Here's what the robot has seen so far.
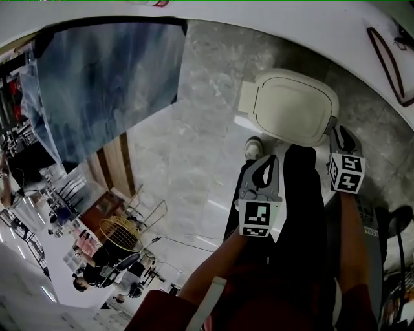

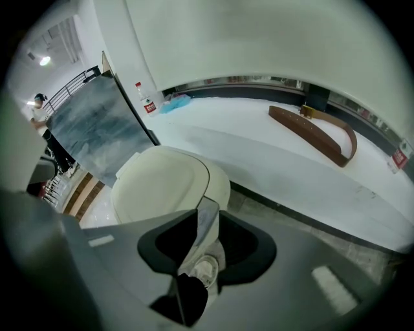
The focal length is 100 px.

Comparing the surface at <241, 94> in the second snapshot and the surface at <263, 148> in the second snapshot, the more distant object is the surface at <241, 94> in the second snapshot.
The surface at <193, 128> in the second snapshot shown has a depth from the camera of 31.1 cm.
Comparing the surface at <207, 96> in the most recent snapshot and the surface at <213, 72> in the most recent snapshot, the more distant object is the surface at <207, 96> in the most recent snapshot.
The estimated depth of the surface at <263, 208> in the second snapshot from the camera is 43.4 cm.
